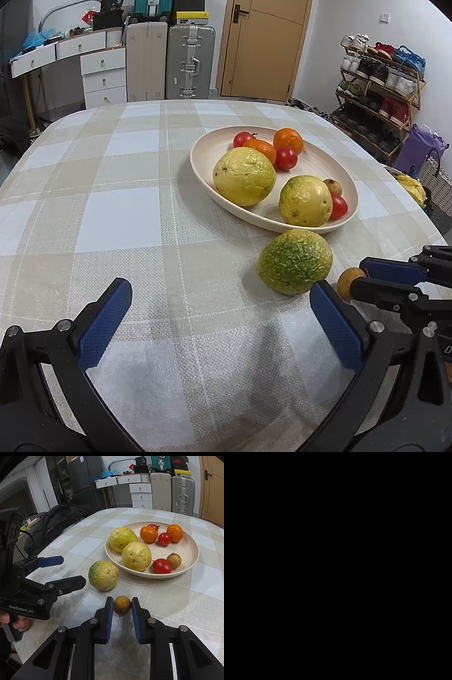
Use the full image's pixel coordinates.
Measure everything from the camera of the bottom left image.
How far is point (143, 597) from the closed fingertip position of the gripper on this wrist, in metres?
0.038

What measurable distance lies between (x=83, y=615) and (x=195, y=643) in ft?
0.476

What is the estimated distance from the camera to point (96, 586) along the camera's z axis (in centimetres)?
14.9

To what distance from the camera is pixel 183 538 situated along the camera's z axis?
206 mm

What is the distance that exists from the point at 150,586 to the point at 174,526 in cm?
15.2

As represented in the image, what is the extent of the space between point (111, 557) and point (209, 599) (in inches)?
7.33

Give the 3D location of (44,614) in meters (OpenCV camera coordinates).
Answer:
(-0.064, 0.041, 0.077)

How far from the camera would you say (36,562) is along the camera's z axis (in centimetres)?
16.5

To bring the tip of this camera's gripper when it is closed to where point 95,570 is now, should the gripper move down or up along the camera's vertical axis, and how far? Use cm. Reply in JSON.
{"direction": "up", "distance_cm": 4.2}

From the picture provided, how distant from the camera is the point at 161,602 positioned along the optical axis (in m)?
0.132

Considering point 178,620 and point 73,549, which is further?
point 73,549

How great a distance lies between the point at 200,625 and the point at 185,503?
1.722 metres

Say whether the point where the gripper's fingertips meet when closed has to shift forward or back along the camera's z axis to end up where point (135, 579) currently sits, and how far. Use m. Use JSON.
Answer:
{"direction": "forward", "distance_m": 0.045}

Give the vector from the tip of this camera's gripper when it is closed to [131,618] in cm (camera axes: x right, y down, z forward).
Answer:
(1.2, 2.1, 0.1)

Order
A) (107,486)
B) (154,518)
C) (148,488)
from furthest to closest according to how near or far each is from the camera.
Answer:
(107,486) > (148,488) > (154,518)

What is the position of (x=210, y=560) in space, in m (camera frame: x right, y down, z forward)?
(0.216, -0.022, 0.158)

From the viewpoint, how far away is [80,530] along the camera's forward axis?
1.242ft

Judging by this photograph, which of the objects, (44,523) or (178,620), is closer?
(178,620)

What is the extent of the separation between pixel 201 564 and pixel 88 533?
0.336m

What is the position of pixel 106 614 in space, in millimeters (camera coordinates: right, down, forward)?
(-5, 40, 86)

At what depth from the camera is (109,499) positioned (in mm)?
2117

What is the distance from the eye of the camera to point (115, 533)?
19.1 cm

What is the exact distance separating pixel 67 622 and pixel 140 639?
0.410 ft

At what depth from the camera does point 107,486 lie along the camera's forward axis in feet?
4.895

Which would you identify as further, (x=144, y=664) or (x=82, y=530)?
(x=82, y=530)

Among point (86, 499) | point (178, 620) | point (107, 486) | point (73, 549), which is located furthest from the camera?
point (86, 499)

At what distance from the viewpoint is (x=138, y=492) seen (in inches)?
54.22
